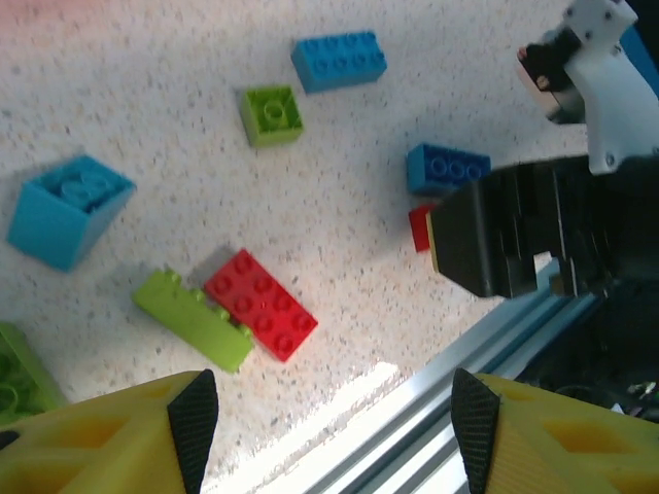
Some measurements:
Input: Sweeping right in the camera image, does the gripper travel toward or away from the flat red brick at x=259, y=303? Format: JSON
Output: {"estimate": "away from"}
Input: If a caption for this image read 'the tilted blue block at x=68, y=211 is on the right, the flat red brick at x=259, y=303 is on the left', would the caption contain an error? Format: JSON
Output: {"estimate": "yes"}
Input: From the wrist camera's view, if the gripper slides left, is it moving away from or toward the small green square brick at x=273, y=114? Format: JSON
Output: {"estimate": "toward"}
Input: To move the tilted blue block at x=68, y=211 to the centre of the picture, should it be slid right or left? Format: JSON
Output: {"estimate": "right"}
